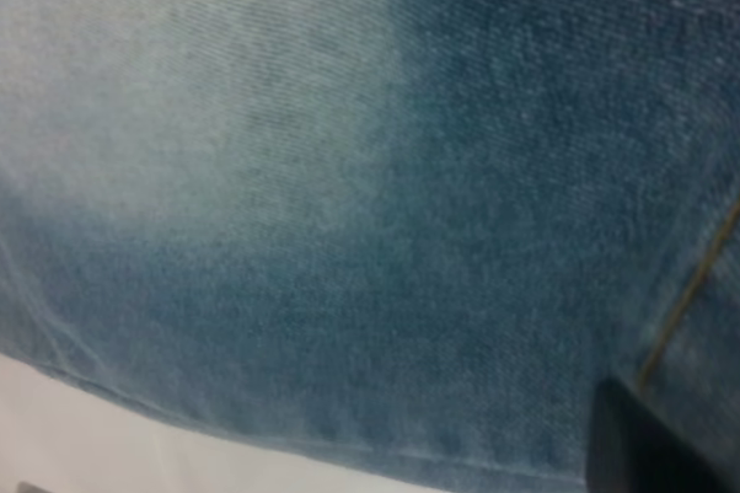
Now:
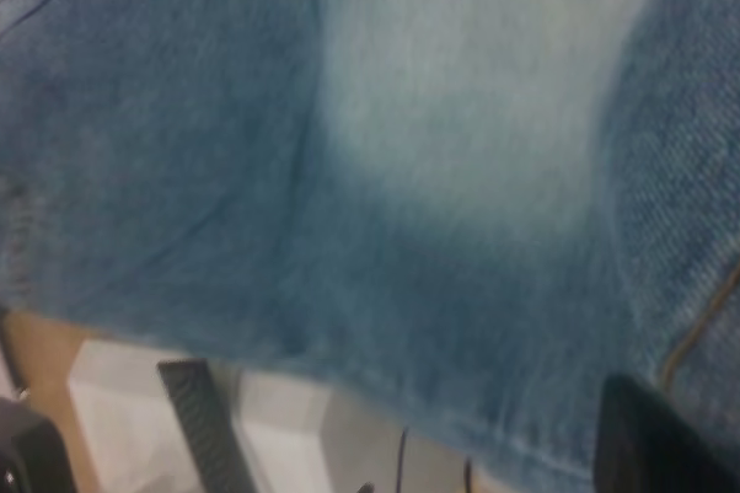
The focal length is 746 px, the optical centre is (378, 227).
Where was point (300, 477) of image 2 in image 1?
out of view
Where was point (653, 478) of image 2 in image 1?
on the gripper
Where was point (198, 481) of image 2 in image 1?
out of view
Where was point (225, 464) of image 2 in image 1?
out of view
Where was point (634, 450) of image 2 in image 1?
on the gripper
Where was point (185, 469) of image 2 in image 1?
out of view
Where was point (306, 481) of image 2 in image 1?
out of view
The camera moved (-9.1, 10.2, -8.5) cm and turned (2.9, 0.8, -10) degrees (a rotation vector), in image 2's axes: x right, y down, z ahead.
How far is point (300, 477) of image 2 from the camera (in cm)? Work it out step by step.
In image 1: out of view, so can't triangulate
Depth by eye: about 104.1 cm
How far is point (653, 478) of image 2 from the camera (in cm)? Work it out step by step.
In image 1: it moves with the camera, so can't triangulate
Depth by eye: about 8.9 cm
